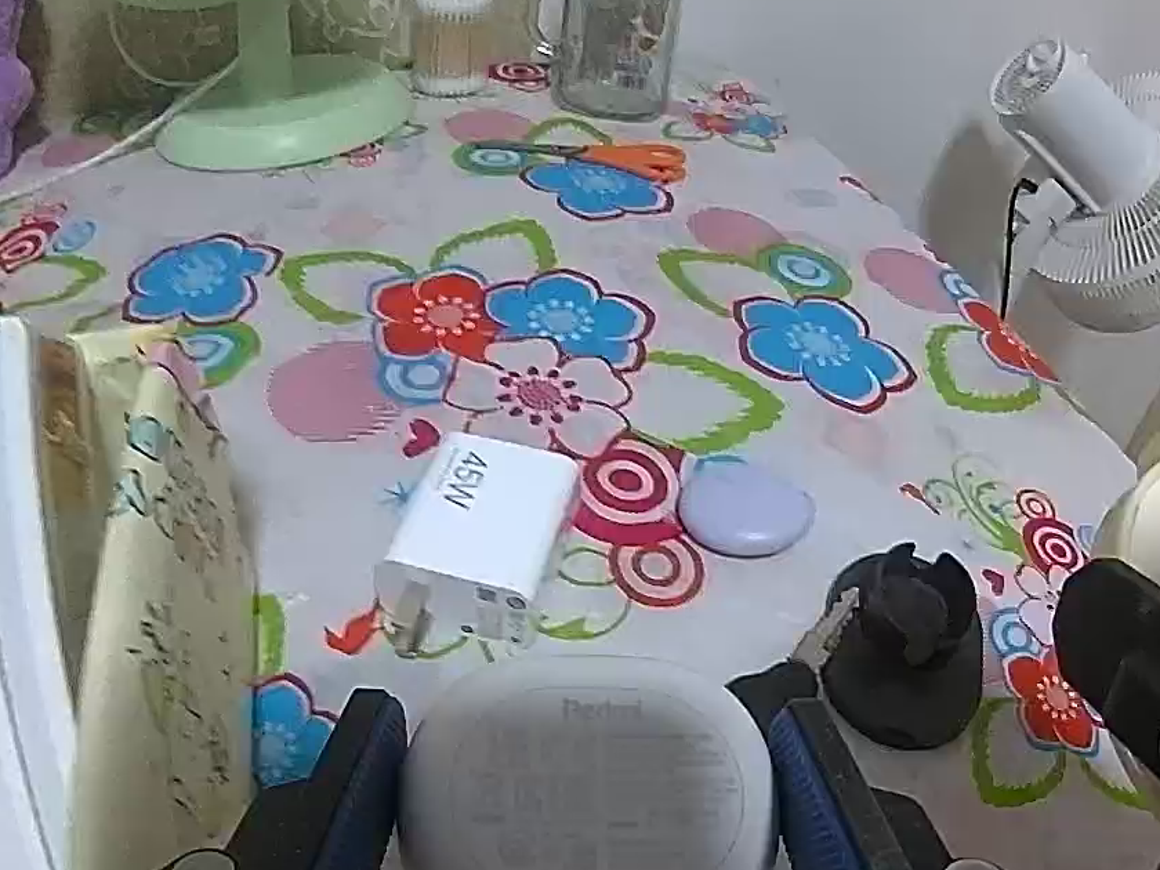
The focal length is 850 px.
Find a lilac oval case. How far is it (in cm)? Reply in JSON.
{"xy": [746, 515], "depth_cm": 27.4}
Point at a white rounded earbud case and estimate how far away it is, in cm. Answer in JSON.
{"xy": [587, 798], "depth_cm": 10.2}
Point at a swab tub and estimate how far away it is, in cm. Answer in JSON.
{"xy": [449, 39], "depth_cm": 51.9}
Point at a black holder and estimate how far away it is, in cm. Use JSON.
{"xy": [905, 646], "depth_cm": 23.9}
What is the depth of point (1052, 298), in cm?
71.8
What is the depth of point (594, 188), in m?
0.45
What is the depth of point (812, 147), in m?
0.53
